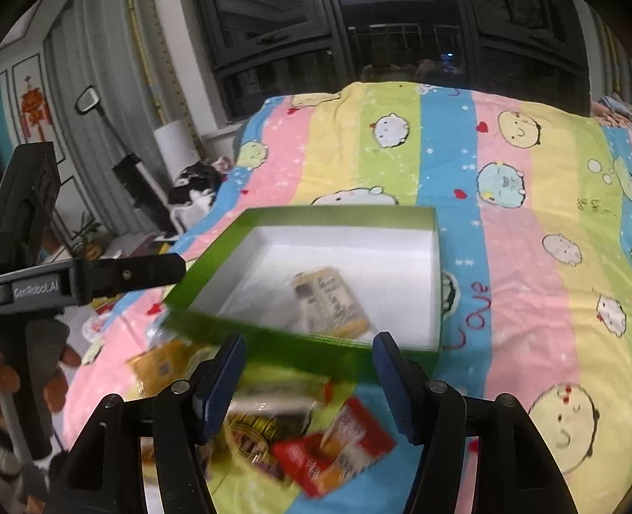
Query: Checking: how far is the red packet at pixel 333,448 from my camera right now (millimetres)?
Result: Around 146 mm.
Query: Looking at this photo, is point 404,197 or point 220,458 farther from where the picture was taken?
Result: Point 404,197.
Query: I want to know how far point 433,141 is from the camera. Answer in millimetres.
Result: Around 430 mm.
Query: Estimate the distance that separates the red packet at pixel 333,448 and point 349,451. Answer in millimetres.
Result: Around 13 mm.
Query: Next, the distance between point 332,213 and point 220,458. Answer in millimetres.
Result: Around 311 mm.
Query: Is point 349,451 farther from the camera than point 151,186, or is it the other way around?
Result: Point 151,186.
Query: Please compute the straight-line distance between point 433,141 and point 418,231. Answer in millimetres.
Result: Around 251 mm.
Query: distance from point 404,197 to point 151,186 (millimetres)?
Result: Around 1242 mm.
